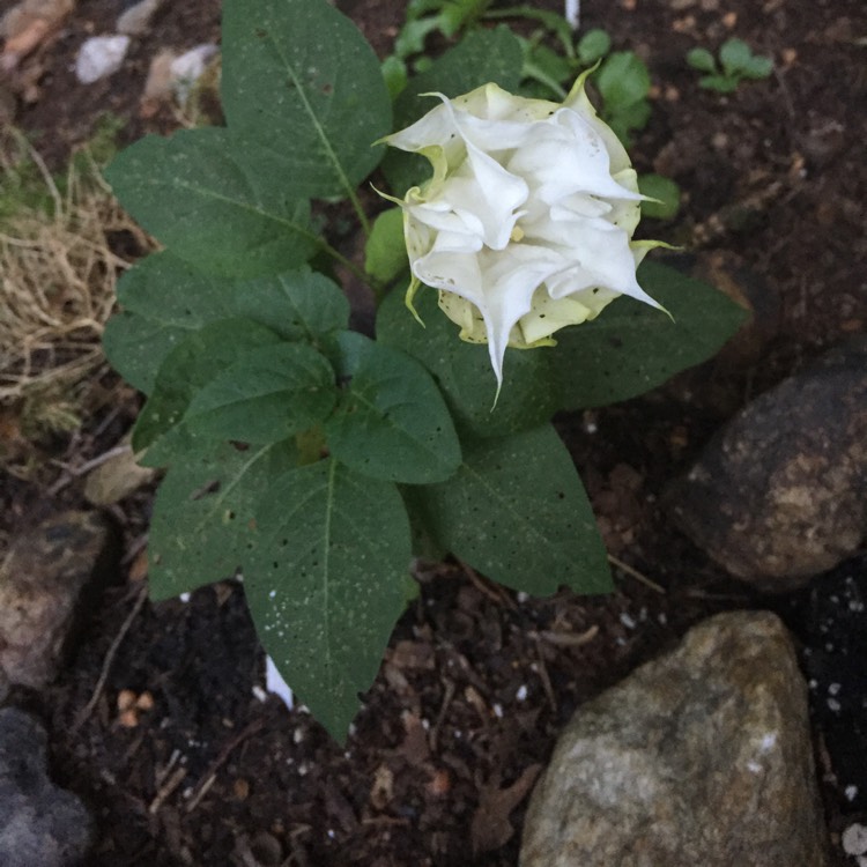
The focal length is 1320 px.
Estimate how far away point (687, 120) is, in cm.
68.3
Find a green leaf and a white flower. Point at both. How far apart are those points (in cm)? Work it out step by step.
Green leaf: pixel (327, 583), depth ≈ 50.6 cm
White flower: pixel (520, 216), depth ≈ 43.1 cm
Gap in the image plane ≈ 14.5 cm
Depth gap = 50.6 - 43.1 = 7.5 cm
Distance = √(gap in the image plane² + depth gap²) = √(14.5² + 7.5²) = 16.3 cm
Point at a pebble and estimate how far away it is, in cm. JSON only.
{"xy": [101, 57], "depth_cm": 77.5}
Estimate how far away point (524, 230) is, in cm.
43.7
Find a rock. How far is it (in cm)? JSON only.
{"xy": [116, 478], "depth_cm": 64.7}
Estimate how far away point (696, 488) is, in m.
0.575
